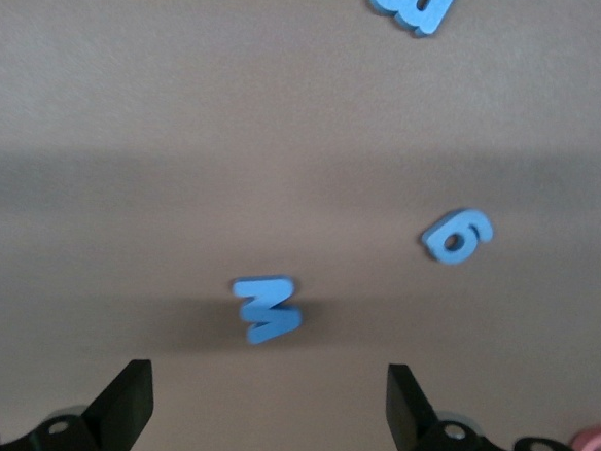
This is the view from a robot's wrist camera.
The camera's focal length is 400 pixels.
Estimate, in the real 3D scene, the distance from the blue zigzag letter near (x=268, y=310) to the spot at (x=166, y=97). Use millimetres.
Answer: 123 mm
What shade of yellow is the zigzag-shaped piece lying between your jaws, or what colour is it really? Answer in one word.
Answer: Blue
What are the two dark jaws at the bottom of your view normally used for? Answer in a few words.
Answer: Gripping and picking up objects
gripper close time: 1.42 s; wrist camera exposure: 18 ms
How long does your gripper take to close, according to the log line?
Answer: The gripper close time is 1.42 s.
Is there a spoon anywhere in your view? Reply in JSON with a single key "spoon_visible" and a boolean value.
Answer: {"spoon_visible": false}
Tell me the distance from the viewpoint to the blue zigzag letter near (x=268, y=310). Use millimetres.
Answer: 221 mm
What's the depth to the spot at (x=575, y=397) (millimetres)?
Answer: 249 mm
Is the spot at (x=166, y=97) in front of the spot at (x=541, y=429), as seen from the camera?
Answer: Yes
